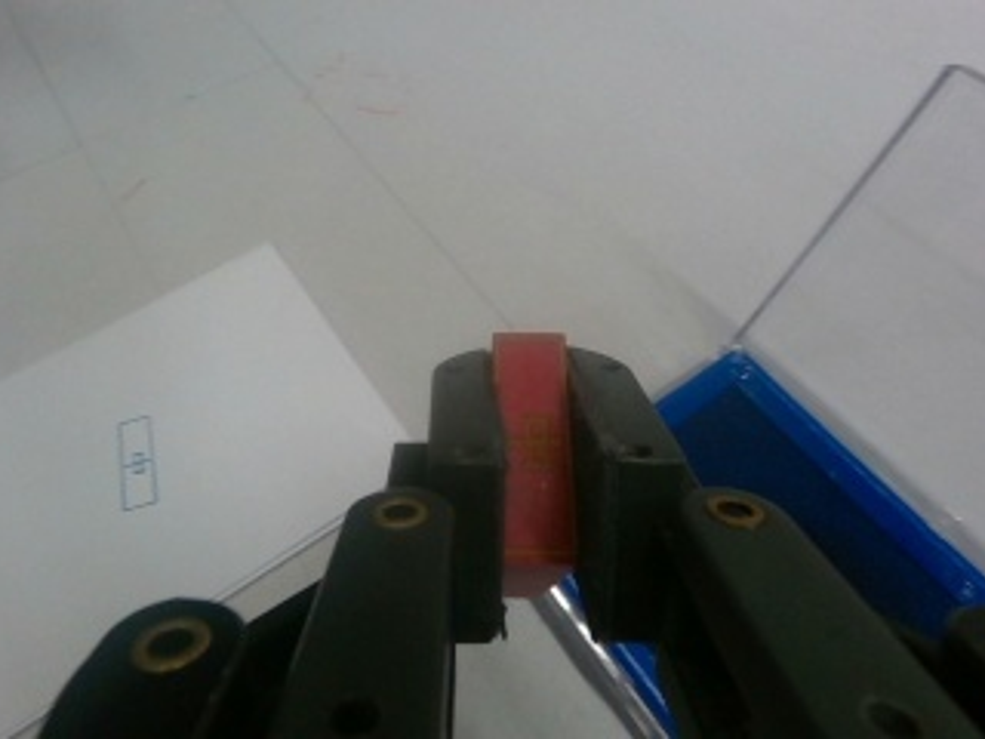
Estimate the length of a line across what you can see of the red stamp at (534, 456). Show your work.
Actual size ~ 4.0 cm
Edge pixels: (529, 332), (541, 590)
Size in pixels = sqrt((541 - 529)**2 + (590 - 332)**2) = 258 px
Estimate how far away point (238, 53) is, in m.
0.306
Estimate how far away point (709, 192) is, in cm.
24.6
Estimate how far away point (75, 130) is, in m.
0.282
